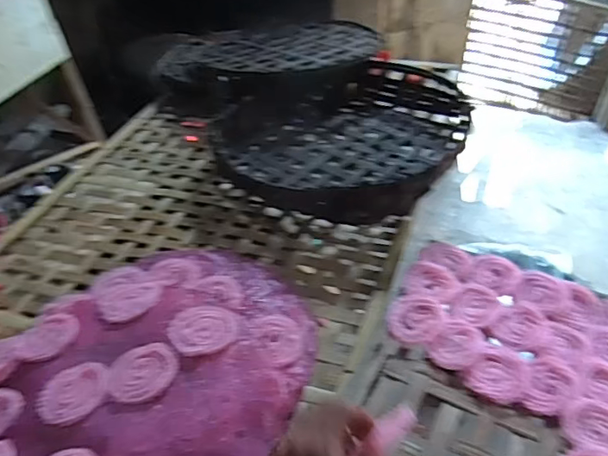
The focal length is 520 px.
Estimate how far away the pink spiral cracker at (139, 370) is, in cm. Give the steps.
Opposite edges: (108, 372), (177, 372)
Actual span ≈ 7.8 cm
Span in pixels = 177 - 108 = 69 px
Distance from the camera = focal length × actual span / span in pixels = 520 × 7.8 / 69 = 58.8 cm
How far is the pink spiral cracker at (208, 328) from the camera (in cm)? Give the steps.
Opposite edges: (166, 331), (239, 331)
Actual span ≈ 8.9 cm
Span in pixels = 239 - 166 = 73 px
Distance from the camera = focal length × actual span / span in pixels = 520 × 8.9 / 73 = 63.4 cm
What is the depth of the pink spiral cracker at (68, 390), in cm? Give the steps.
Opposite edges: (38, 416), (108, 370)
Actual span ≈ 9.4 cm
Span in pixels = √((108 - 38)² + (416 - 370)²) = 84 px
Distance from the camera = focal length × actual span / span in pixels = 520 × 9.4 / 84 = 58.2 cm
